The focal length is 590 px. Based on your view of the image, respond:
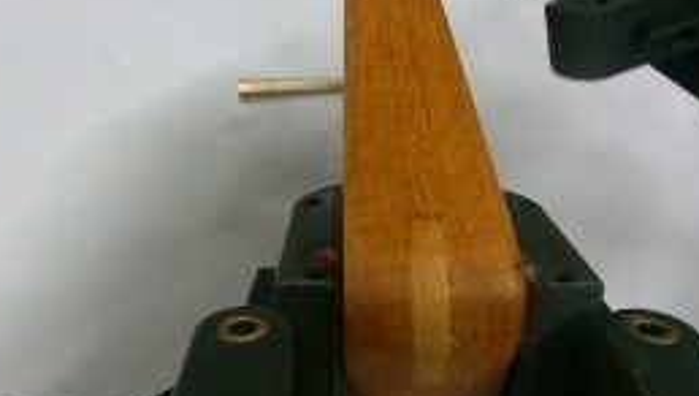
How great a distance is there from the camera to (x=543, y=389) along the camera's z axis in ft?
0.244

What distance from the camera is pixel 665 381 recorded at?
6.1 cm

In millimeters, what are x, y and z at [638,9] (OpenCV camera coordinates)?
(66, -43, 134)

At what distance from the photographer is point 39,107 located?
0.246 m

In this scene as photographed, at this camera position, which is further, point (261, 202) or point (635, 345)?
point (261, 202)

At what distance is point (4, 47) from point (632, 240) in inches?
12.15

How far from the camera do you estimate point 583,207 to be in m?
0.298

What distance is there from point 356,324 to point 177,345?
150mm

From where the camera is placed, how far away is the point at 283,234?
0.789 feet

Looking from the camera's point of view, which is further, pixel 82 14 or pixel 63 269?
pixel 82 14

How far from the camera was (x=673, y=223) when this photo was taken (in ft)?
1.012

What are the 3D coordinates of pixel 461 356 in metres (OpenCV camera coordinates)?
(0.014, 0.019, 0.071)

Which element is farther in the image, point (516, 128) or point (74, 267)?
point (516, 128)

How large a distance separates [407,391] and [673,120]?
14.19 inches

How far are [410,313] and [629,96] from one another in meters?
0.356

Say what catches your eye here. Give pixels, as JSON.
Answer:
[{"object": "wood rail", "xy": [421, 229]}]

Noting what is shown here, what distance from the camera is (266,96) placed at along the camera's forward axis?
28.0 centimetres

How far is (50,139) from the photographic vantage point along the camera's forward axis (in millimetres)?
238
